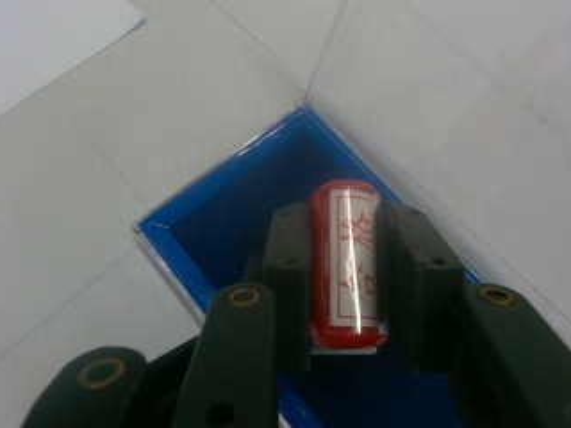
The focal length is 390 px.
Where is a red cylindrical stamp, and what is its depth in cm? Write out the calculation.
Location: (347, 323)
Opposite edges: (343, 180), (350, 348)
Apparent span = √((350 − 343)² + (348 − 180)²) = 168 px
Actual span ≈ 4.0 cm
Depth = focal length × actual span / apparent span = 390 × 4.0 / 168 = 9.3 cm
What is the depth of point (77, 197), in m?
0.164
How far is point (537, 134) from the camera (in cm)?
18.2
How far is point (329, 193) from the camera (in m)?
0.098
